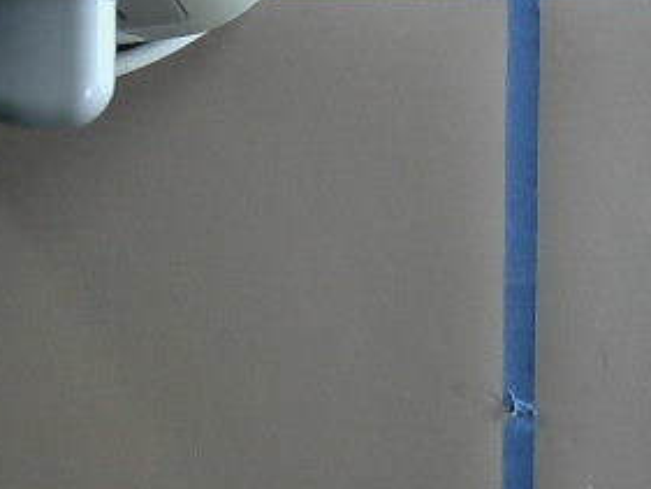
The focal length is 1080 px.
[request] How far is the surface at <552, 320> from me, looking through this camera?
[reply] 33.8 cm.
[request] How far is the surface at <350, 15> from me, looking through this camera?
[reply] 33.5 cm.
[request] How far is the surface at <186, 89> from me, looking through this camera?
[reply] 33.5 cm.
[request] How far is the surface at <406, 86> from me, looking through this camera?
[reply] 33.6 cm.
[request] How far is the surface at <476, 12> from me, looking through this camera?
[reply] 33.5 cm.
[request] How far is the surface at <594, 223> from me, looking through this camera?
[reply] 33.7 cm.
